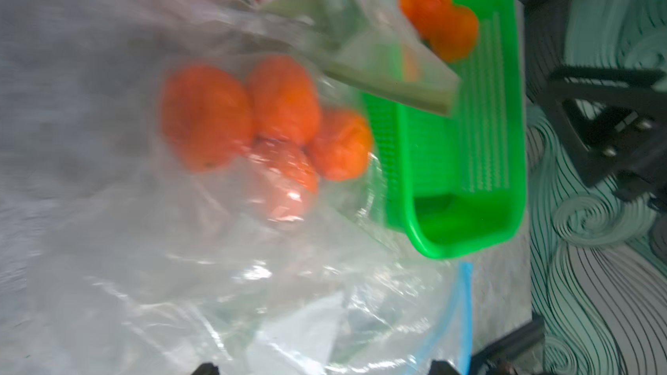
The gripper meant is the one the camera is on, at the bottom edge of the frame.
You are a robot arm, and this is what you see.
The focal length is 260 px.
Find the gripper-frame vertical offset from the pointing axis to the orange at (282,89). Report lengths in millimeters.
up: 80 millimeters
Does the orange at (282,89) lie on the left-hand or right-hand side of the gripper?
left
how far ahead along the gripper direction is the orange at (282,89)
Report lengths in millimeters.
183 millimeters
